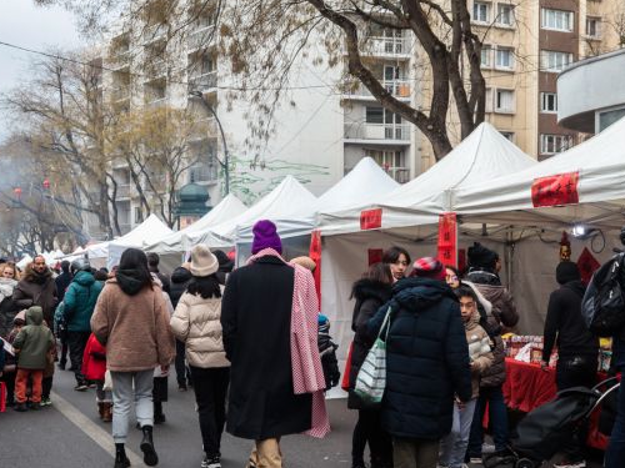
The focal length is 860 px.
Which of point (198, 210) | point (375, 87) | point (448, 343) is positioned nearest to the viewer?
point (448, 343)

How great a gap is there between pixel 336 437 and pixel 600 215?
4604 millimetres

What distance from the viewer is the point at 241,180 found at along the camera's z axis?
4951 centimetres

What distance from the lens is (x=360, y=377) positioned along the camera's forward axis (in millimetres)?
5971

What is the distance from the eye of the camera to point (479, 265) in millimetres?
7826

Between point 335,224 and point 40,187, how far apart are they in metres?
47.4

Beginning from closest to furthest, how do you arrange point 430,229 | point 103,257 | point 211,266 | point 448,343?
point 448,343 → point 211,266 → point 430,229 → point 103,257

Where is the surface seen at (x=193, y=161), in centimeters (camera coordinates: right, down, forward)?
(-624, -379, 4569)

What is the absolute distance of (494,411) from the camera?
23.6ft

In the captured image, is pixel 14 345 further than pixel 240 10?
No

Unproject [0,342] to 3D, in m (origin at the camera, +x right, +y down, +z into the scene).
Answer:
(-3.75, 1.31, 10.54)

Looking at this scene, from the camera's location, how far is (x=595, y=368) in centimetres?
702

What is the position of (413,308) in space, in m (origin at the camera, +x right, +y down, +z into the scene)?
(0.68, 0.51, 5.76)

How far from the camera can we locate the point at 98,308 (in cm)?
723

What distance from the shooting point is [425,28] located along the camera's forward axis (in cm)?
1500

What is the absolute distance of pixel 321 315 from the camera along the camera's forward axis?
11122mm

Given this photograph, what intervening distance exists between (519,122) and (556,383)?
41.7 meters

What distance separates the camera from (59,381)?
13.6m

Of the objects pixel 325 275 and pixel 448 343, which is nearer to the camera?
pixel 448 343

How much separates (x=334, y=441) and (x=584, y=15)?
41050mm

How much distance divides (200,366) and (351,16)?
40.3ft

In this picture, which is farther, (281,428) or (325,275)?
(325,275)

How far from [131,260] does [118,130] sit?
36.1 meters
